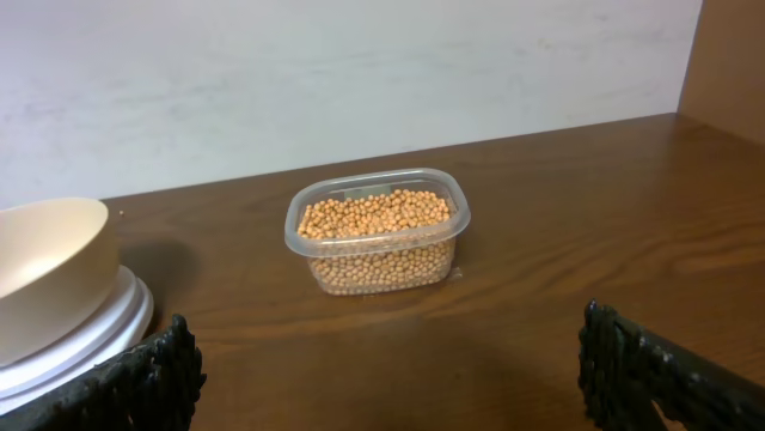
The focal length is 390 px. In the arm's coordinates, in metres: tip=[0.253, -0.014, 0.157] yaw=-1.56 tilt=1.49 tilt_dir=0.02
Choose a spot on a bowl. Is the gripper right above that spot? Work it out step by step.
Bowl: pixel (51, 304)
Spot straight below the gripper: below the picture
Offset right in the picture ≈ -0.241 m
Offset up in the picture ≈ 0.136 m
Picture right, in the arm's axes = (cos(yaw), sin(yaw)) = (cos(-1.56), sin(-1.56)) = (0.011, -1.000)
Picture up, in the arm's axes = (-sin(yaw), cos(yaw)) = (1.000, 0.011)
Move = offset right × picture right + offset up × picture up = -0.241 × (0.011, -1.000) + 0.136 × (1.000, 0.011) = (0.133, 0.242) m
Target = tip + move = (0.253, -0.014) + (0.133, 0.242) = (0.386, 0.228) m
Distance to move = √(0.133² + 0.242²) = 0.276 m
Lined up (within 0.02 m)? 0.276 ≥ 0.02, so no
